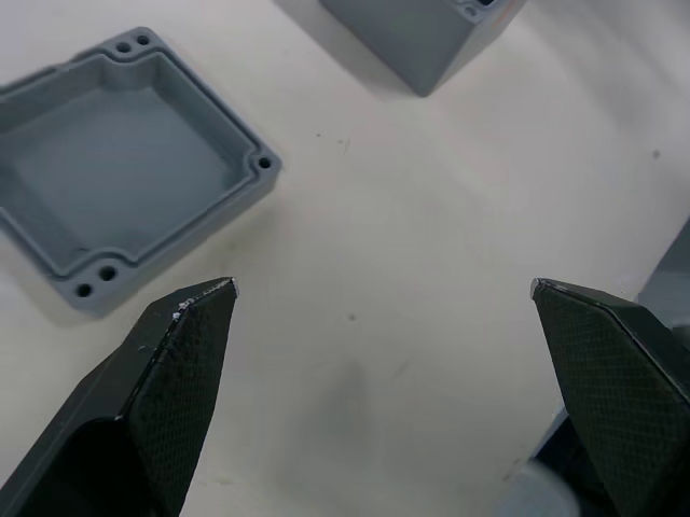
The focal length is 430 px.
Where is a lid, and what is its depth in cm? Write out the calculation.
Location: (118, 222)
Edge pixels: (10, 233), (205, 85)
Span in the image = sqrt((205 - 10)^2 + (233 - 85)^2) = 245 px
Real span ≈ 7.6 cm
Depth = focal length * real span / span in the image = 430 * 7.6 / 245 = 13.3 cm
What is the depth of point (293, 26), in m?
0.188
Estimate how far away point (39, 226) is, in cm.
12.3
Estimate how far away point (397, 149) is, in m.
0.179
